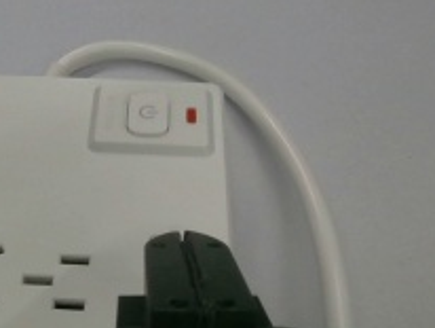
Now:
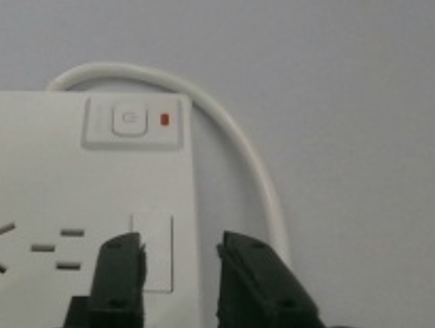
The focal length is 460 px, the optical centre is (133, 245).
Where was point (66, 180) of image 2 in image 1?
[69, 191]
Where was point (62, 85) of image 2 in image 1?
[66, 69]
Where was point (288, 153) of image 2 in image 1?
[335, 157]
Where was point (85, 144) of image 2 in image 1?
[93, 145]
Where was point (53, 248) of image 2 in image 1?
[51, 281]
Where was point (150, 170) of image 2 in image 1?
[174, 179]
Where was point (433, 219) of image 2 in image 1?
out of view
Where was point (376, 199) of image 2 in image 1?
out of view
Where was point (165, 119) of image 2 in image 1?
[192, 115]
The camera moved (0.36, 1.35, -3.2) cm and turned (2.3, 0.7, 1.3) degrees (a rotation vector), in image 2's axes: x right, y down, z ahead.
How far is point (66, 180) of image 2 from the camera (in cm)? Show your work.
Same point in image 1: (69, 191)
Lens distortion: small
Corrected for the turn = (69, 191) rotated by (-2.3, -0.7, -1.3) degrees = (63, 211)
Shift in y = 211 − 180 = 31 px
Pixels from centre = 211 − 245 = -34 px
Depth = (focal length × move down − pixels from centre × move ahead) / shift = (460 × 1.35 − (-34) × (-3.2)) / 31 = (621 − 108.8) / 31 = 512.2 / 31 = 16.5 cm
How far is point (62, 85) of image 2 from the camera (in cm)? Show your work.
Same point in image 1: (66, 69)
Lens distortion: small
Corrected for the turn = (66, 69) rotated by (-2.3, -0.7, -1.3) degrees = (58, 91)
Shift in y = 91 − 85 = 6 px, too small to triangulate
Depth ≈ 22.0 cm
